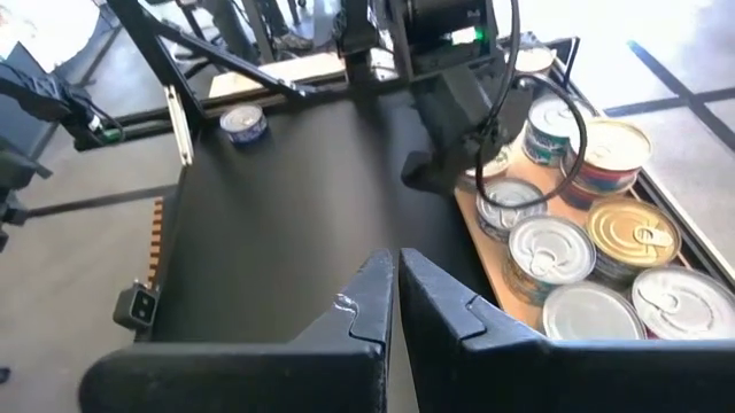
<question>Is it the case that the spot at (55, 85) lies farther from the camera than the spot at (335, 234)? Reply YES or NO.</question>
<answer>YES</answer>
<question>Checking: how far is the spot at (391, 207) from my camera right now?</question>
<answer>591 millimeters</answer>
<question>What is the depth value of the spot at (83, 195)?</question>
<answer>2014 millimeters</answer>
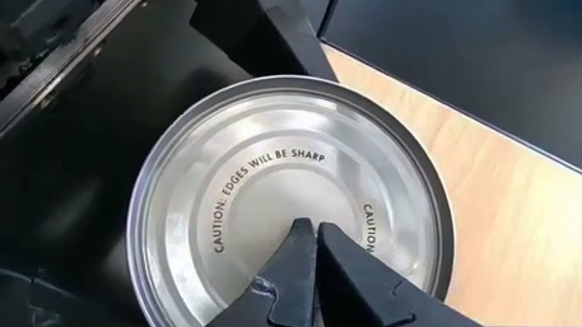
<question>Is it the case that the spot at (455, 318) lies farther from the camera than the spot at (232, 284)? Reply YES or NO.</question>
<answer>NO</answer>
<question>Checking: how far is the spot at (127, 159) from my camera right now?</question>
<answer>154 millimeters</answer>
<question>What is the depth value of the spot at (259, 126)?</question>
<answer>114 millimeters</answer>
